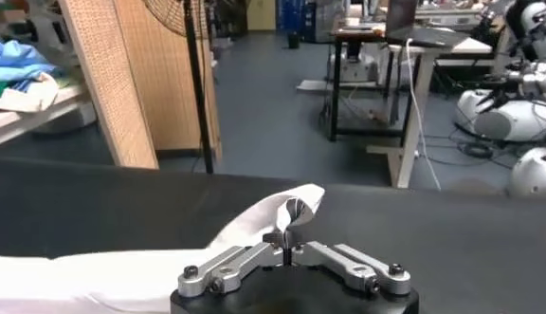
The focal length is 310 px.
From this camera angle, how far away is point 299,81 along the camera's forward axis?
3655 millimetres

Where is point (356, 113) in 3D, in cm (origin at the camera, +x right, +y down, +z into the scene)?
(71.8, -37.2, 269.7)

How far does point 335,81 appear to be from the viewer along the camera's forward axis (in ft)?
6.75

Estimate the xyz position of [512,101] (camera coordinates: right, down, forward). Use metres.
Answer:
(1.609, -0.369, 2.111)

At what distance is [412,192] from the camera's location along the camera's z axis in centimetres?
40.6

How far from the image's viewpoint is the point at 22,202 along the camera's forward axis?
0.42 meters

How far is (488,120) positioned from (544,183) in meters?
0.87

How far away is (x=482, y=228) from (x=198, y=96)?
3.871ft

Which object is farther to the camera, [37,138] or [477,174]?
[37,138]

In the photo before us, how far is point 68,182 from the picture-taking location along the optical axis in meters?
0.46

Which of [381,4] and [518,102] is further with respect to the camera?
[381,4]

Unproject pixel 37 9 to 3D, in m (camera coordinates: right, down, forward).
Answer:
(-1.767, -1.100, 2.313)

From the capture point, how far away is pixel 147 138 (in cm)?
145.9

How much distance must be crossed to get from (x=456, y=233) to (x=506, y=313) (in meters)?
0.09

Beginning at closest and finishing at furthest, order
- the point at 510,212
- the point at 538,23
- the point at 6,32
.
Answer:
1. the point at 510,212
2. the point at 538,23
3. the point at 6,32

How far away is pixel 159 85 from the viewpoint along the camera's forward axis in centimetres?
181.4

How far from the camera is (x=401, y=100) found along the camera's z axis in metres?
3.10

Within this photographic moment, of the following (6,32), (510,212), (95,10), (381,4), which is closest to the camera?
(510,212)

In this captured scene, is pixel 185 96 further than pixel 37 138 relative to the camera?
No

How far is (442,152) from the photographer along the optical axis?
7.001 feet

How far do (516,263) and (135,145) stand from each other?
1.26 metres

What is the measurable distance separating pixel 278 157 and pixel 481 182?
1223 mm

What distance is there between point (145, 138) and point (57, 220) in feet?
3.68
